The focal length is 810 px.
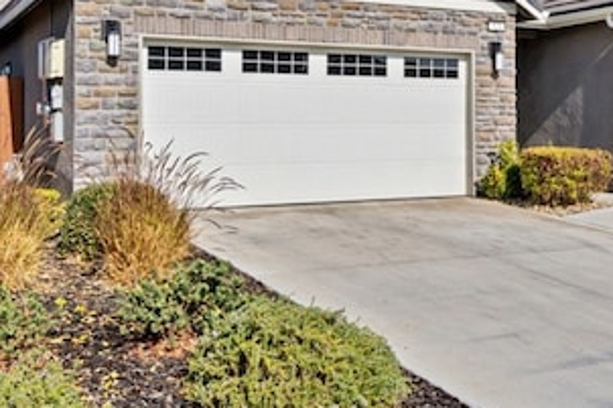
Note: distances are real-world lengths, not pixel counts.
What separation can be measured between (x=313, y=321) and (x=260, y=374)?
1.87ft

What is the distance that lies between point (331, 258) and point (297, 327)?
3542 mm

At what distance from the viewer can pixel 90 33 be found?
10227 mm

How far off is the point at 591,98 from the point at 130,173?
9.51 meters

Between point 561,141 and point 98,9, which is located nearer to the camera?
point 98,9

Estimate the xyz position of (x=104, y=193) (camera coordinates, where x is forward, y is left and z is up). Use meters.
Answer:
(7.52, 1.81, 0.11)

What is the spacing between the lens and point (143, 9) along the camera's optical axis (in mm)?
10447

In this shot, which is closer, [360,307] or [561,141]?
[360,307]

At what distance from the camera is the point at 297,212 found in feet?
36.6

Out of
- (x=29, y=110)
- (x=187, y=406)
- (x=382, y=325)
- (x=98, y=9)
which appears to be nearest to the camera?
(x=187, y=406)

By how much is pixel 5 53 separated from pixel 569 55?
10.5m

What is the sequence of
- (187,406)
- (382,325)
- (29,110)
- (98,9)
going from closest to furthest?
(187,406)
(382,325)
(98,9)
(29,110)

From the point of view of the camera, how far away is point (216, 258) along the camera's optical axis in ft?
26.5

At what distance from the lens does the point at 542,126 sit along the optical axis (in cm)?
1518

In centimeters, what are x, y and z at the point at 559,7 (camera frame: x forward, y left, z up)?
(1441, -465, 362)

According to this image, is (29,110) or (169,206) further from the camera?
(29,110)

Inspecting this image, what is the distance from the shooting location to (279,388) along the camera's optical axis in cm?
435

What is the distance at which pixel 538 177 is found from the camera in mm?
11621

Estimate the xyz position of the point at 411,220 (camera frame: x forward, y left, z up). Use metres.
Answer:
(10.62, -1.37, -0.20)

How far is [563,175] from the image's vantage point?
11436 mm

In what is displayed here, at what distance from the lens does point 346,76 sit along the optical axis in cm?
1175

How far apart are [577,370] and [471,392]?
2.87 ft

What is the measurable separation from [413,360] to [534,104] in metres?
11.0
